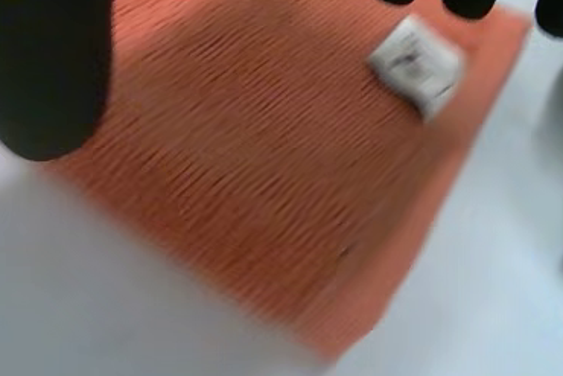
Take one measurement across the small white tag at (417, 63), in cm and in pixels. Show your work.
Real span ~ 3.6 cm
Endpoints: (386, 37), (452, 93)
Span in the image = sqrt((452 - 386)**2 + (93 - 37)**2) = 87 px
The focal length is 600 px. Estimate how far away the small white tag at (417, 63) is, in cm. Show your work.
Depth = focal length * real span / span in the image = 600 * 3.6 / 87 = 24.8 cm
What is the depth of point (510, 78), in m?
0.28
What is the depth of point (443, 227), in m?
0.20
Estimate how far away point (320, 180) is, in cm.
18.7
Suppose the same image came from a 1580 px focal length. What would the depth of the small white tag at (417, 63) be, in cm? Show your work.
Depth = focal length * real span / span in the image = 1580 * 3.6 / 87 = 65.4 cm
